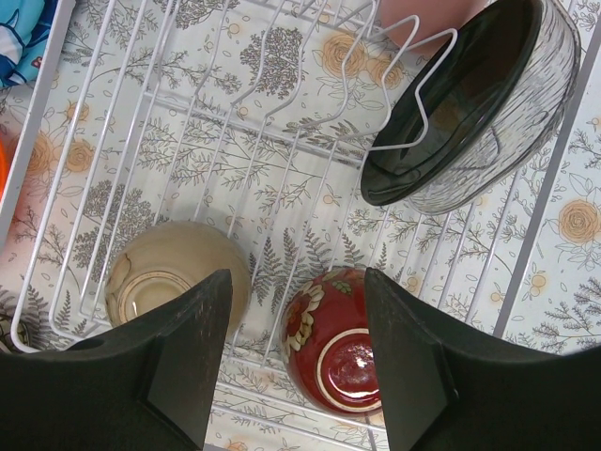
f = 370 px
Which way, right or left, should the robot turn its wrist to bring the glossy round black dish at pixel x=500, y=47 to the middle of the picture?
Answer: right
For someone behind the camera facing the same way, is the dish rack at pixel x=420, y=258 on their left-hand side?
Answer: no
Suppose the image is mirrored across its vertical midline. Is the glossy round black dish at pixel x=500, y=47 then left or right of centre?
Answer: left
